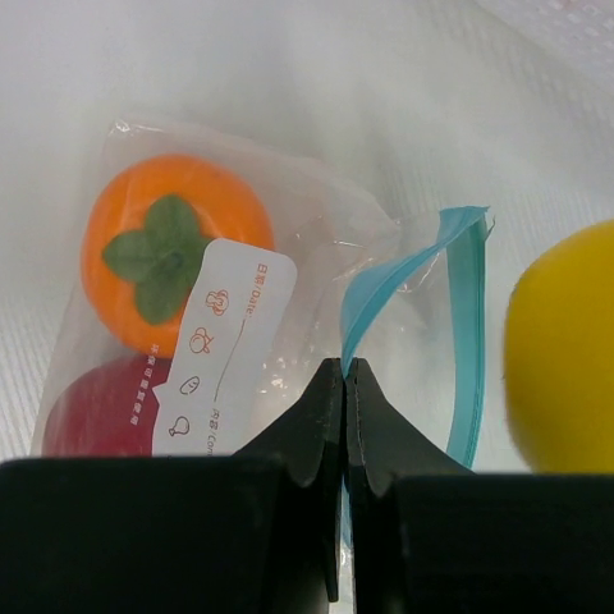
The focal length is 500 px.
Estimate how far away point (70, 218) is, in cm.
24.0
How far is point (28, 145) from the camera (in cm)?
23.3
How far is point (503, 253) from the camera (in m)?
0.284
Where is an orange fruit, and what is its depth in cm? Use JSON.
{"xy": [160, 211], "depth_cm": 20.6}
